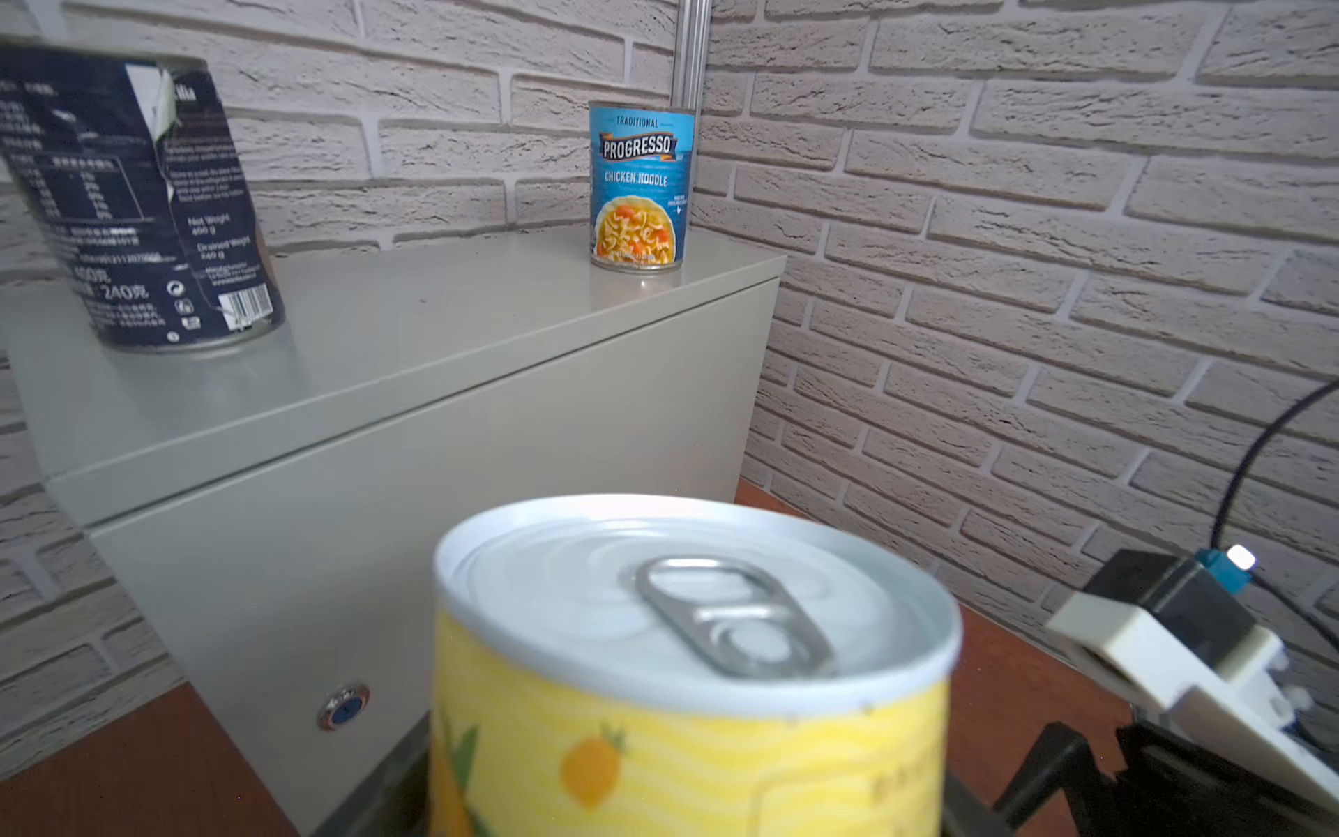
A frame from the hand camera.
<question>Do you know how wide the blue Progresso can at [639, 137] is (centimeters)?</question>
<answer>about 8.0 centimeters</answer>
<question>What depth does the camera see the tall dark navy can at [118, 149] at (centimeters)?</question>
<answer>about 18.2 centimeters</answer>
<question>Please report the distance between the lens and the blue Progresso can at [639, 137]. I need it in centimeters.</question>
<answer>about 35.2 centimeters</answer>
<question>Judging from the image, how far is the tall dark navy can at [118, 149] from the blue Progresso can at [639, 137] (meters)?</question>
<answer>about 0.278 meters</answer>
